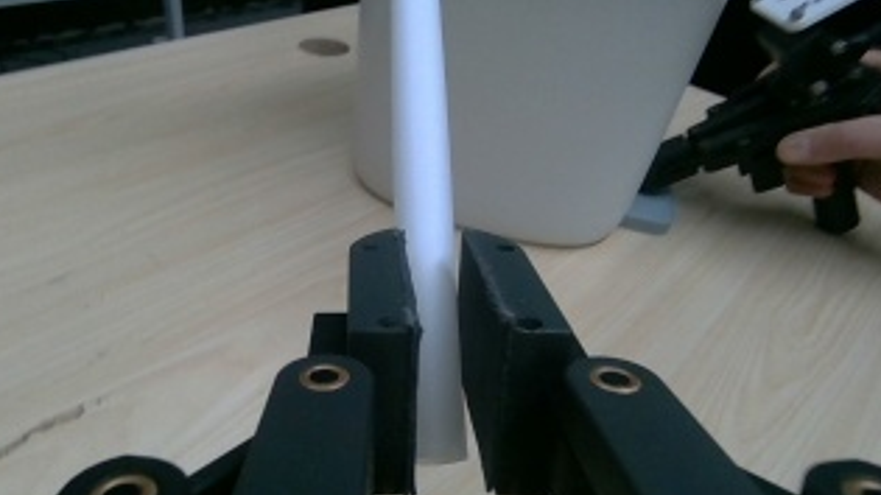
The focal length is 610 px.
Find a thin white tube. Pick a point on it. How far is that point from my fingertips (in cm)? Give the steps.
Where the fingertips would meet: at (429, 281), depth: about 11.4 cm
Thin white tube: at (415, 26), depth: about 13.6 cm
Forward = object depth - fingertip depth = 13.6 - 11.4 = 2.2 cm
Right of the fingertips: about -0.1 cm
Down from the fingertips: about -5.6 cm
Distance = sqrt(forward^2 + right^2 + down^2) = sqrt(2.2^2 + (-0.1)^2 + (-5.6)^2) = 6.0 cm
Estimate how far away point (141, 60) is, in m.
0.52
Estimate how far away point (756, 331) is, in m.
0.32
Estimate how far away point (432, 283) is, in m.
0.10
